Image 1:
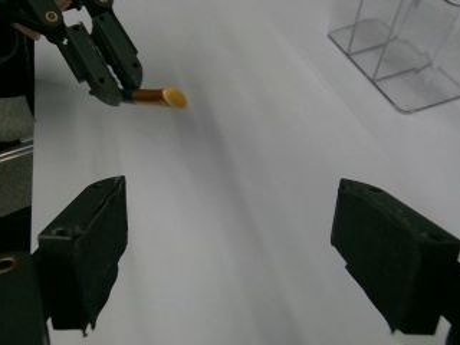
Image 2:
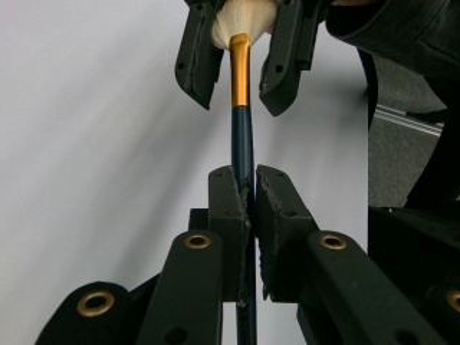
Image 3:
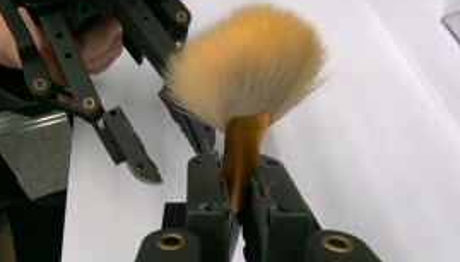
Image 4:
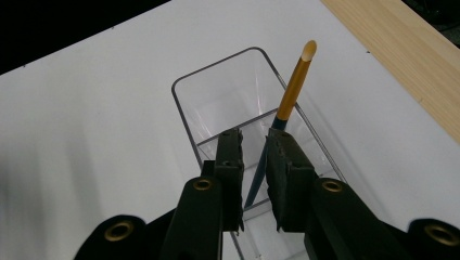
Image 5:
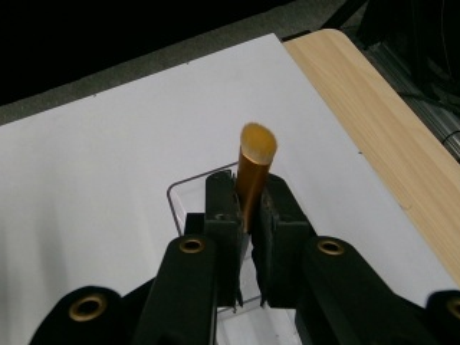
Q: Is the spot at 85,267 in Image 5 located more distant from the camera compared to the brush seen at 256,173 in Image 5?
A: Yes.
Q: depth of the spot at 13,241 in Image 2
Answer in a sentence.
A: Looking through the camera, the spot at 13,241 in Image 2 is about 0.199 m away.
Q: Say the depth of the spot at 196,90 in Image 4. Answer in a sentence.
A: From where the picture was taken, the spot at 196,90 in Image 4 is about 0.156 m away.
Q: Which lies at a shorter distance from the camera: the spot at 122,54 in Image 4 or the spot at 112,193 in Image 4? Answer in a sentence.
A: Comparing how far the spot at 122,54 in Image 4 and the spot at 112,193 in Image 4 are from the camera, the nearer is the spot at 112,193 in Image 4.
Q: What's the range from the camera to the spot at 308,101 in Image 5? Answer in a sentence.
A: In camera coordinates, the spot at 308,101 in Image 5 has a depth of 0.374 m.
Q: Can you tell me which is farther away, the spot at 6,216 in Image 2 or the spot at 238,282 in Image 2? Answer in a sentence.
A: Out of the spot at 6,216 in Image 2 and the spot at 238,282 in Image 2, the one further from the camera is the spot at 6,216 in Image 2.
